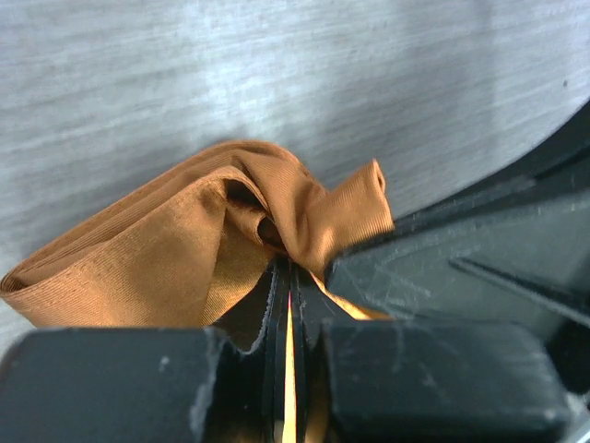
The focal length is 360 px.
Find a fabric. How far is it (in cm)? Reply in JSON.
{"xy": [171, 256], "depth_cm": 13.0}
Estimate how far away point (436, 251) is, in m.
0.098
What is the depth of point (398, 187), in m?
0.177
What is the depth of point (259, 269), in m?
0.148
